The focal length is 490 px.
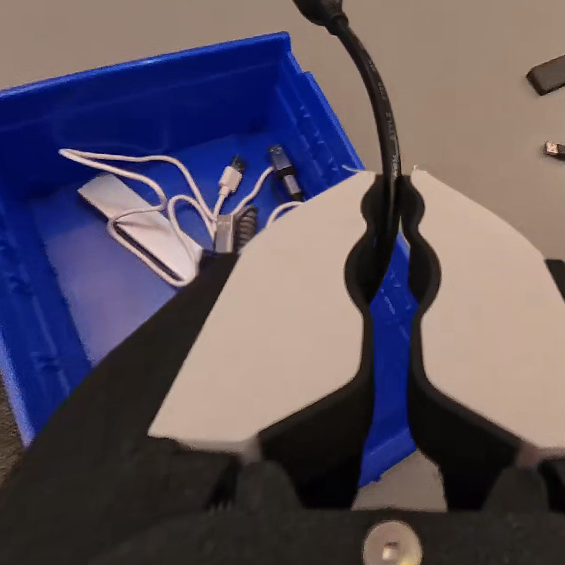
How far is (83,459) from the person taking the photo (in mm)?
72

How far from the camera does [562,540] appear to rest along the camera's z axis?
4.9cm

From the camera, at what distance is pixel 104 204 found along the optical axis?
15.47 inches

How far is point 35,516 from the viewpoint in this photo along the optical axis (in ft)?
0.22

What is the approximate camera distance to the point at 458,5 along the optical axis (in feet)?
1.59

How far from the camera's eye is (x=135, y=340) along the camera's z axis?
0.09 metres

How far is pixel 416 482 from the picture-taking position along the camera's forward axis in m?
0.37

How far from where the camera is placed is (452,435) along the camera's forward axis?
7.0 centimetres
